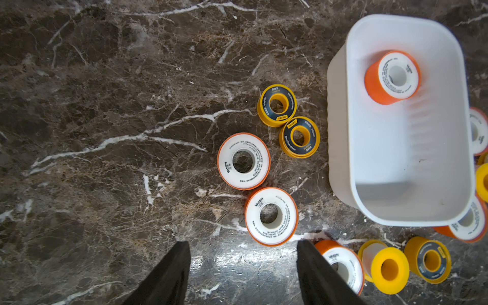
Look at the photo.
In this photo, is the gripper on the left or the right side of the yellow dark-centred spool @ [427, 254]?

left

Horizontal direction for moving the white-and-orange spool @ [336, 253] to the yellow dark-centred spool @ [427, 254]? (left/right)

right

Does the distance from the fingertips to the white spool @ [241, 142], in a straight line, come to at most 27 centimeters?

yes

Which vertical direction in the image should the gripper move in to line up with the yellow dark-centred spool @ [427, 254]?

down

